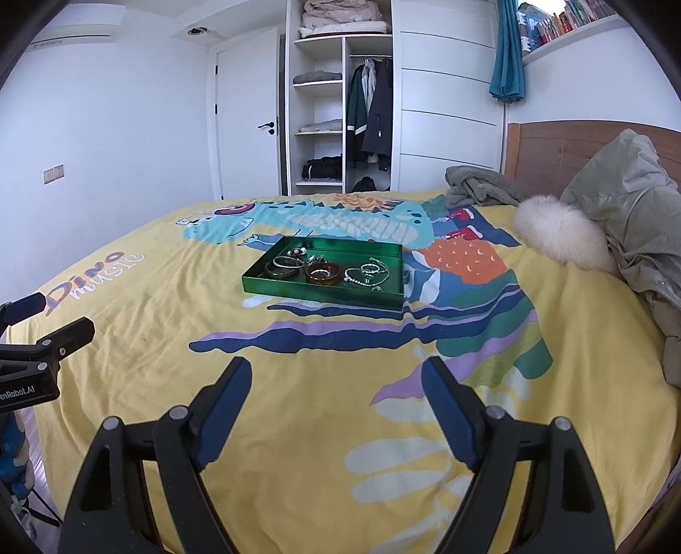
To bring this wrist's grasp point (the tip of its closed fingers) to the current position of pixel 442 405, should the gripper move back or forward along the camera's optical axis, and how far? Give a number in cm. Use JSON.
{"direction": "back", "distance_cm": 4.5}

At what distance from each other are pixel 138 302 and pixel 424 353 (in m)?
0.571

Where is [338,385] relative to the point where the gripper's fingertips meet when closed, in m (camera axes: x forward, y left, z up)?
(0.178, -0.001, -0.085)

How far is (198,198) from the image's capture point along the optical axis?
231.2 centimetres

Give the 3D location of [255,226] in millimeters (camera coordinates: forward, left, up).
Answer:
(823, 271, 199)

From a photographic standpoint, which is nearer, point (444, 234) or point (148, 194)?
point (444, 234)

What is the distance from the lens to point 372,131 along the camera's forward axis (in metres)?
1.464

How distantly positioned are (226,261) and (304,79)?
5.174ft

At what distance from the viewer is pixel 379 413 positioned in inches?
10.38

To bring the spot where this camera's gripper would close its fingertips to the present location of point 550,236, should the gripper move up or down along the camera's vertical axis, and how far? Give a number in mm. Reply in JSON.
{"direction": "up", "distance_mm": 135}

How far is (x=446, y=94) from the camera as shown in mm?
1190

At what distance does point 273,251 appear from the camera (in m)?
0.602

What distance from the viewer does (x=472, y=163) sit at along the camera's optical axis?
4.517 feet

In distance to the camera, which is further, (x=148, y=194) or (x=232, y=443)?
(x=148, y=194)

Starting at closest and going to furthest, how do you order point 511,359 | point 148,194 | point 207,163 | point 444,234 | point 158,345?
point 511,359, point 158,345, point 444,234, point 148,194, point 207,163

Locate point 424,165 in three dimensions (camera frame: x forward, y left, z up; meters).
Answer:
(1.471, -0.559, 0.774)

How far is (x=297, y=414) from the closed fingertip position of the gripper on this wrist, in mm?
182

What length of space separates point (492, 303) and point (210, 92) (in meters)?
2.986

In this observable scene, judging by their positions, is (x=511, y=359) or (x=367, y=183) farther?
(x=367, y=183)

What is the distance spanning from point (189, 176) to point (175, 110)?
2.347 ft

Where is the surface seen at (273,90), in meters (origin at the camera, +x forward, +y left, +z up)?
(1.689, 0.527, 1.636)

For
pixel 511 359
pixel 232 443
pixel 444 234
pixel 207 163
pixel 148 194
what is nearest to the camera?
pixel 232 443

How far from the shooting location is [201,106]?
76.24 inches

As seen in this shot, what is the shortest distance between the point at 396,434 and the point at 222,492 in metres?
0.191

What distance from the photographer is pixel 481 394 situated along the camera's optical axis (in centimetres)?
25.4

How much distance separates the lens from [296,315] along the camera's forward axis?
429 millimetres

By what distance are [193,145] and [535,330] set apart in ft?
9.310
